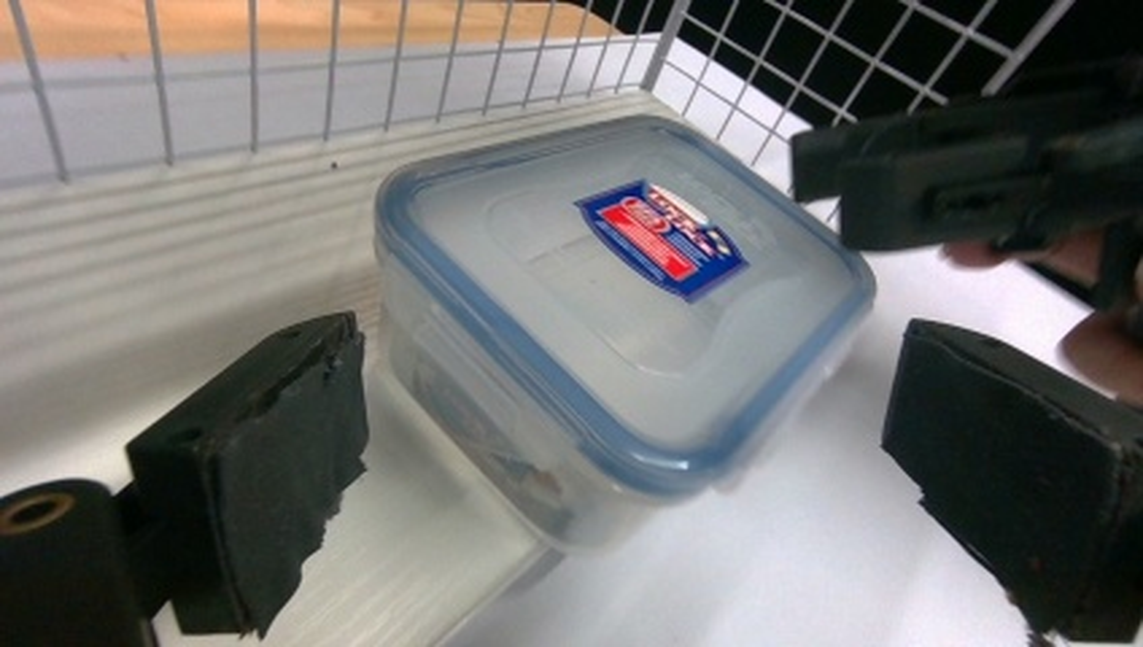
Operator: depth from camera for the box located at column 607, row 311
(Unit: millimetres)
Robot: Roughly 123 mm
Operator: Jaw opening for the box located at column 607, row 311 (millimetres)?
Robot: Roughly 95 mm
